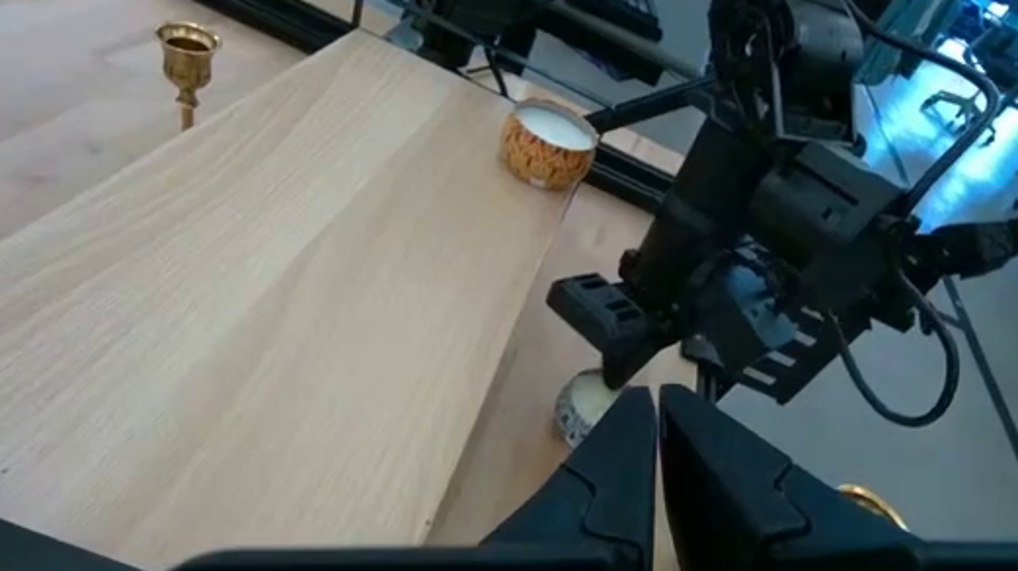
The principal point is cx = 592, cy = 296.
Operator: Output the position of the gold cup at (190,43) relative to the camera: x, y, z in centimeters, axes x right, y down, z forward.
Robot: (-23.4, -14.7, 36.3)
